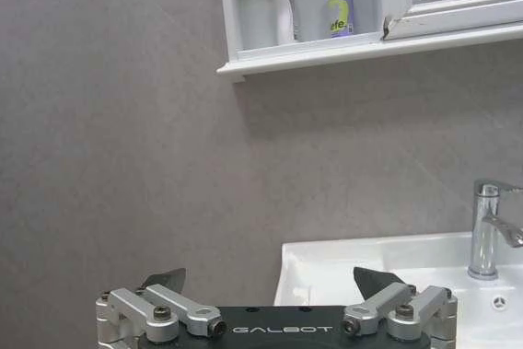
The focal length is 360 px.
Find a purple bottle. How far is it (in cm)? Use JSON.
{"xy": [341, 11], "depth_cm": 65.2}
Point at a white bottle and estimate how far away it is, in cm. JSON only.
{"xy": [288, 30], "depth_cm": 68.3}
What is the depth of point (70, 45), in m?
0.808
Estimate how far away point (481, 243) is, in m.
0.678
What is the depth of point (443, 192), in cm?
74.6
